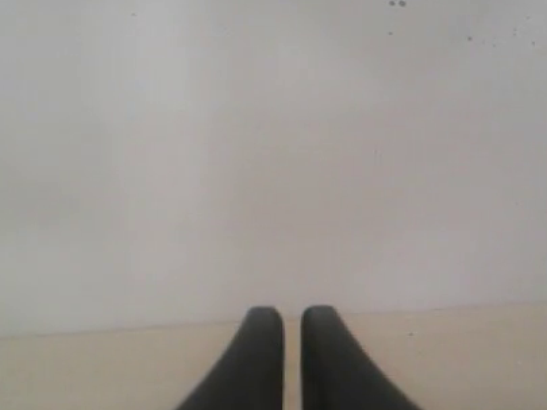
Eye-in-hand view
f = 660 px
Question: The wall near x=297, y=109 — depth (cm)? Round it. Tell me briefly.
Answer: About 61 cm.

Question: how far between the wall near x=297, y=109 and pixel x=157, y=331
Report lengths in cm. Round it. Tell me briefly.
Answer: It's about 27 cm.

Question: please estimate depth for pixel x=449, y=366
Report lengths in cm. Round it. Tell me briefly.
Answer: It's 58 cm away.

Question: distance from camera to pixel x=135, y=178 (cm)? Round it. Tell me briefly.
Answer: It's about 63 cm away.

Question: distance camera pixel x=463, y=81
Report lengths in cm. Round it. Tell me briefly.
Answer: About 60 cm.

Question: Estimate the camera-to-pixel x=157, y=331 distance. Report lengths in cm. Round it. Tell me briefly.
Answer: That's 68 cm.

